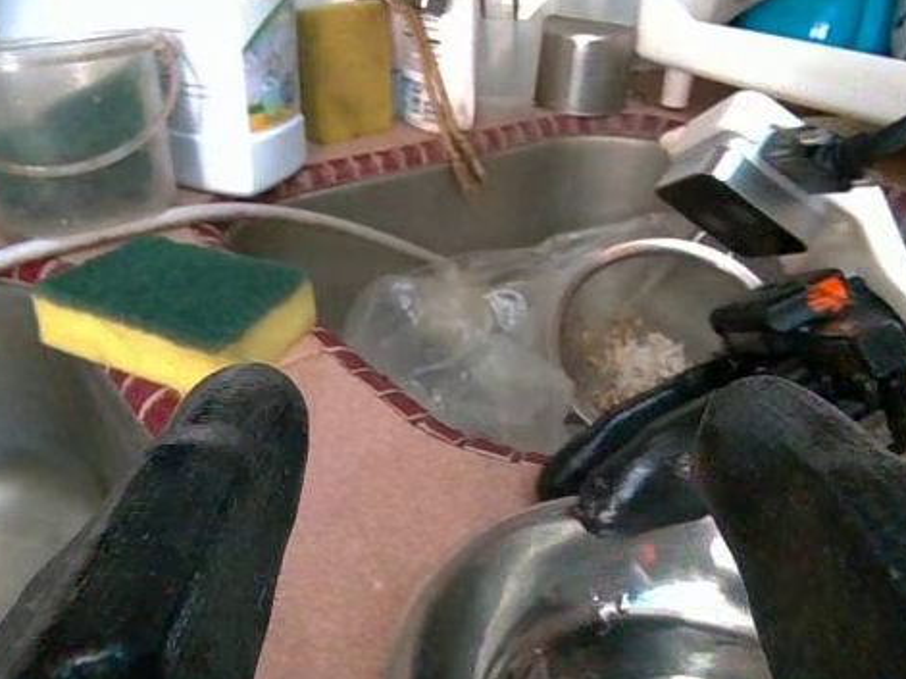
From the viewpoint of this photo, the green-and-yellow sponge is 0.30 meters away.
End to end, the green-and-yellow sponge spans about 0.11 meters.
